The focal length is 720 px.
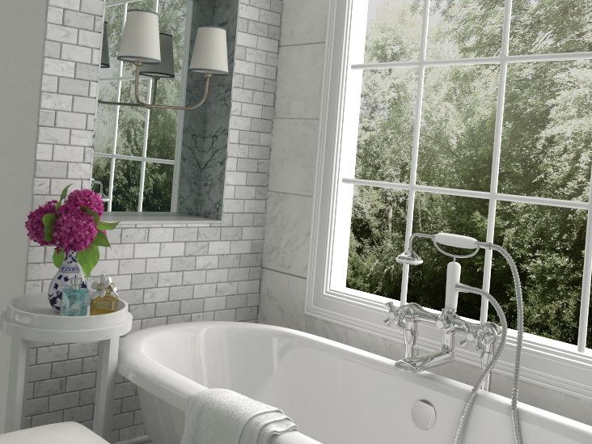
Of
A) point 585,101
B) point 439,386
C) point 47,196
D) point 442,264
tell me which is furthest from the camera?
point 442,264

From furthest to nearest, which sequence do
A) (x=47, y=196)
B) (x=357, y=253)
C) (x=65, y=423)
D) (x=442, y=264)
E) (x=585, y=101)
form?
(x=357, y=253) > (x=442, y=264) > (x=585, y=101) > (x=47, y=196) > (x=65, y=423)

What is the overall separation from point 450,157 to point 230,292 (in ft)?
19.2

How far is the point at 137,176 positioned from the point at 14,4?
2.99 ft

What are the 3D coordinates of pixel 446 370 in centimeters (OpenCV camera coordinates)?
(58, 57, 285)

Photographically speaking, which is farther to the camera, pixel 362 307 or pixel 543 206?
pixel 543 206

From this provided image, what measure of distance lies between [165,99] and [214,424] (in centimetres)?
176

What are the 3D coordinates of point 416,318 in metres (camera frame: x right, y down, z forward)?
(0.45, 0.36, 2.73)

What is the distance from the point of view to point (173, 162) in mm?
3415

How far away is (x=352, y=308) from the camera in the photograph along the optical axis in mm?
3198

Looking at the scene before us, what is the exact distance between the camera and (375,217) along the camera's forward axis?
9.69 metres

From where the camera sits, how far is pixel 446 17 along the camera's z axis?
8816mm

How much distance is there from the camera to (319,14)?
10.9 feet

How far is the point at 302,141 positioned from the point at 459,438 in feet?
5.10

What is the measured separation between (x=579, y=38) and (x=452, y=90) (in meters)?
1.66

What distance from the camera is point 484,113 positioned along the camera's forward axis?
847cm

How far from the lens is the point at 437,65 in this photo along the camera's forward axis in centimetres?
289

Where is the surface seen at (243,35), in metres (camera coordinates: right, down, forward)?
(-0.25, -0.89, 3.37)

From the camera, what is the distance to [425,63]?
2930 mm

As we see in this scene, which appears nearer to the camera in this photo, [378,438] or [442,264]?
[378,438]

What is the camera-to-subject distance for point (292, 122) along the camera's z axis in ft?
11.4

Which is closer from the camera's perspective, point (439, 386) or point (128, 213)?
point (439, 386)

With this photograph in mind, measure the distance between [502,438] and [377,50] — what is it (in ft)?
25.9
